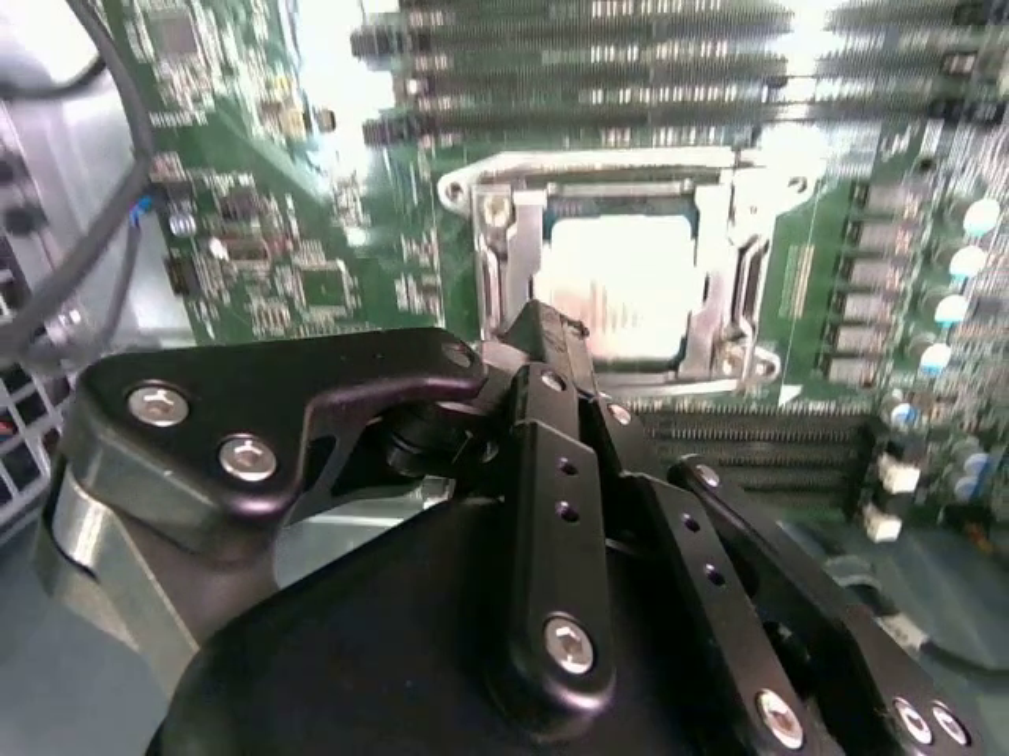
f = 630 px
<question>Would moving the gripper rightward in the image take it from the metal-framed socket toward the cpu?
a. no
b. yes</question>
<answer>b. yes</answer>
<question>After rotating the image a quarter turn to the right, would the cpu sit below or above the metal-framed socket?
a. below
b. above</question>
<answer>a. below</answer>
